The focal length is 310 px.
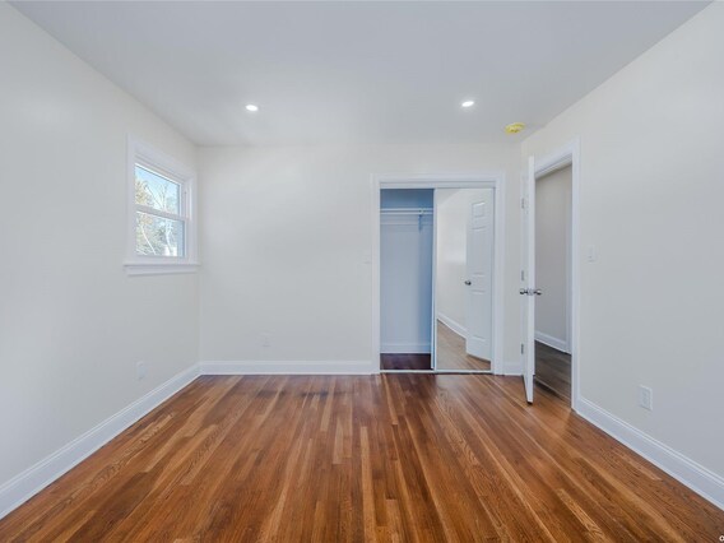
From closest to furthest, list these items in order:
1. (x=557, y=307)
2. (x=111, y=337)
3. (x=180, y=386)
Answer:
(x=111, y=337), (x=180, y=386), (x=557, y=307)

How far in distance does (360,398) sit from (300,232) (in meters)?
1.75

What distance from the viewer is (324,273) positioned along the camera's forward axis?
3.31 meters

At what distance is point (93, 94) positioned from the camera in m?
1.98

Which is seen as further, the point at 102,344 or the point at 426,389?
the point at 426,389

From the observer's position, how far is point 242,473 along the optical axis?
172 centimetres

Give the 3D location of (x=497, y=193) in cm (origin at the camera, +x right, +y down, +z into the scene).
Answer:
(143, -83, 331)

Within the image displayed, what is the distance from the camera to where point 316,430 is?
2.18 meters

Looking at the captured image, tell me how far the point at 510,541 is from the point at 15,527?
216 centimetres

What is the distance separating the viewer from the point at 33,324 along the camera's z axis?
1.58 metres

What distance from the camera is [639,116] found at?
6.52 feet

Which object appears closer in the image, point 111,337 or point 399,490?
point 399,490

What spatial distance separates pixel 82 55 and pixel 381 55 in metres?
1.81

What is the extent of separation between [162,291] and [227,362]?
41.8 inches

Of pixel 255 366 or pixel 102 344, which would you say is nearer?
pixel 102 344

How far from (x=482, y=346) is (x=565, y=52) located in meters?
2.81

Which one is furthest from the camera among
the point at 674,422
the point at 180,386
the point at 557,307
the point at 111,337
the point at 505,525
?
the point at 557,307

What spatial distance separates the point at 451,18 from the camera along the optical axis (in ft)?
5.28

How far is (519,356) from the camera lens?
331 centimetres

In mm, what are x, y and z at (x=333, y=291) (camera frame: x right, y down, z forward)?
(-310, 210, 3313)

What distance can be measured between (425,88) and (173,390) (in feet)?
10.7

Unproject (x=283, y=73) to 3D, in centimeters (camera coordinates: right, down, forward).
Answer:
(-52, -130, 203)

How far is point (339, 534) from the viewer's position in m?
1.33
